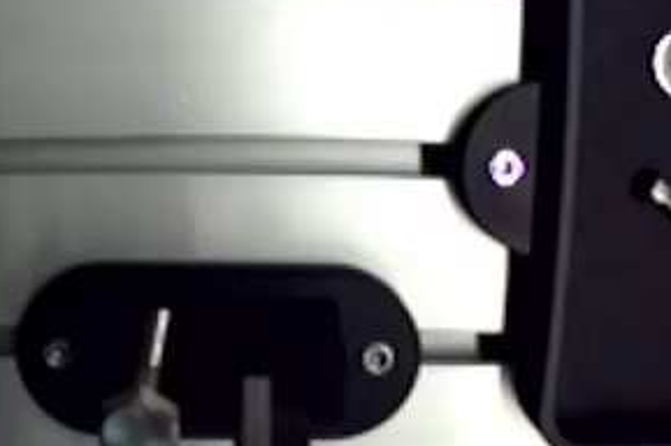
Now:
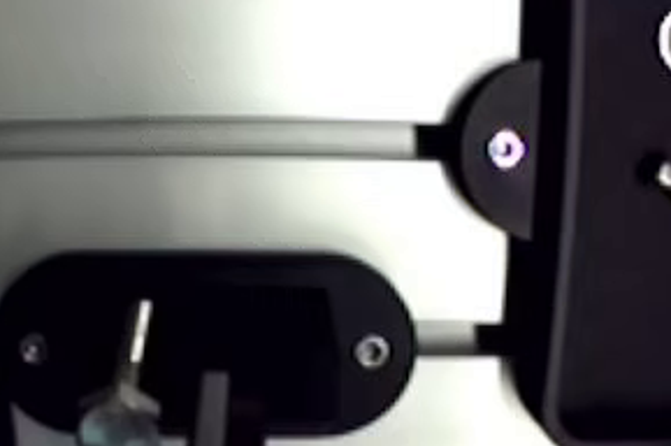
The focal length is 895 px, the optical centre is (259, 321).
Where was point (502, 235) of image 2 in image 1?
[503, 249]
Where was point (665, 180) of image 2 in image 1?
[659, 196]
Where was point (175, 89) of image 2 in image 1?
[189, 109]
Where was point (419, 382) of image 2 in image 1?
[422, 387]
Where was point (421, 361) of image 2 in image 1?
[425, 368]
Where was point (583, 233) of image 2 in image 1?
[580, 247]
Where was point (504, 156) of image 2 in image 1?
[505, 174]
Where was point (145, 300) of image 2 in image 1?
[163, 309]
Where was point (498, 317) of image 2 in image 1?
[499, 326]
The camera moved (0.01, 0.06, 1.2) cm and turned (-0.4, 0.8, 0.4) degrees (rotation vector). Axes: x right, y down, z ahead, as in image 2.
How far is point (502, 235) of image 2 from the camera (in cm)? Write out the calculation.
Same point in image 1: (503, 249)
Lens distortion: too large to triangulate
Estimated depth ≈ 21.6 cm
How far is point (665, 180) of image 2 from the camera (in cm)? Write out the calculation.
Same point in image 1: (659, 196)
Lens distortion: too large to triangulate
Estimated depth ≈ 20.1 cm
